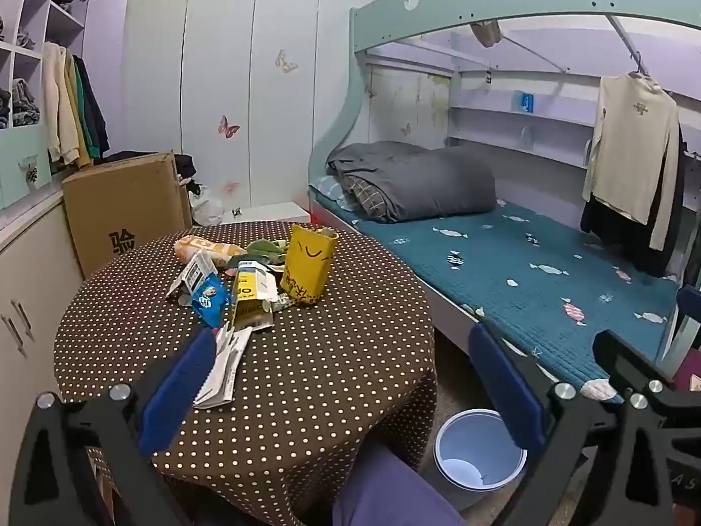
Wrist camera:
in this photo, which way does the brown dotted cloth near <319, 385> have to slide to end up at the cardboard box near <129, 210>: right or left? Left.
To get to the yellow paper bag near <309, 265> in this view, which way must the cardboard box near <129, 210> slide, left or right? Right.
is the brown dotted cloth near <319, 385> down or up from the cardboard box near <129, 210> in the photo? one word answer Down.
